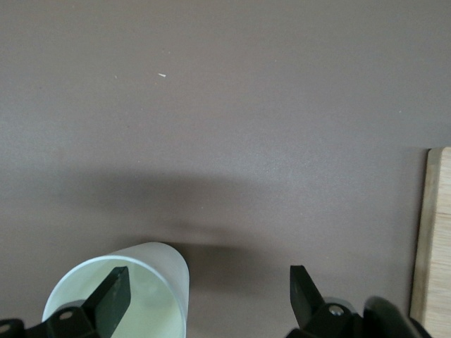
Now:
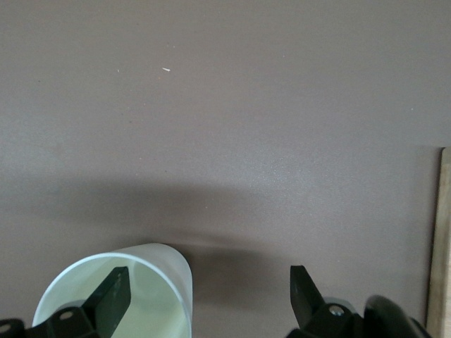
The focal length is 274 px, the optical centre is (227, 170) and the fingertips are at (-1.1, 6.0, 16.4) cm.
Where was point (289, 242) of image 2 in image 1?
[282, 239]
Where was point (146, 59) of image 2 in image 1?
[143, 65]
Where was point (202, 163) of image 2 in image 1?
[197, 165]
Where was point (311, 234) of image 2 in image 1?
[302, 233]
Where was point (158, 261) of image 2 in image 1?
[156, 262]
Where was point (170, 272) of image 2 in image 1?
[167, 273]
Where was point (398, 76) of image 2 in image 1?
[387, 79]
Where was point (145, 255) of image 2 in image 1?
[143, 257]
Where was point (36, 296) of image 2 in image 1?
[40, 294]
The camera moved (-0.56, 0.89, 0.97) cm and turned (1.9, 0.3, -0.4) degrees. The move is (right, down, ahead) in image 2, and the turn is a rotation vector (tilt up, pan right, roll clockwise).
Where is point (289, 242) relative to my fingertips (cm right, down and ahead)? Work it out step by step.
Match in image 1: (282, 239)
Lens distortion: small
Corrected for the turn = (282, 239) rotated by (-1.9, -0.3, 0.4) degrees = (280, 249)
Shift in x = 280 - 289 = -9 px, too small to triangulate
Estimated depth ≈ 20.8 cm
Right of the camera = (x - centre x) · depth / focal length = (289 - 227) · 20.8 / 274 = 4.7 cm
Down from the camera = (y - centre y) · depth / focal length = (242 - 170) · 20.8 / 274 = 5.5 cm
From the fingertips = (right, down, depth) - fingertips = (4.7, 5.5, 20.8) - (-1.1, 6.0, 16.4) = (5.8, -0.5, 4.4) cm
Between the fingers? no
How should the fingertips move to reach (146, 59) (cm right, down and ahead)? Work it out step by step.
Match in image 1: (143, 65)
Lens distortion: small
Corrected for the turn = (143, 65) rotated by (-1.9, -0.3, 0.4) degrees = (143, 75)
Shift in y = 75 - 59 = 16 px
Pixels from centre = 75 - 170 = -95 px
Depth = (focal length · move down - pixels from centre · move ahead) / shift = (274 · 0.89 - (-95) · 0.97) / 16 = (243.86 - (-92.15)) / 16 = 336.01 / 16 = 21.0 cm
Right of the camera = (x - centre x) · depth / focal length = (146 - 227) · 21.0 / 274 = -6.2 cm
Down from the camera = (y - centre y) · depth / focal length = (59 - 170) · 21.0 / 274 = -8.5 cm
From the fingertips = (right, down, depth) - fingertips = (-6.2, -8.5, 21.0) - (-1.1, 6.0, 16.4) = (-5.1, -14.5, 4.6) cm
Between the fingers? no
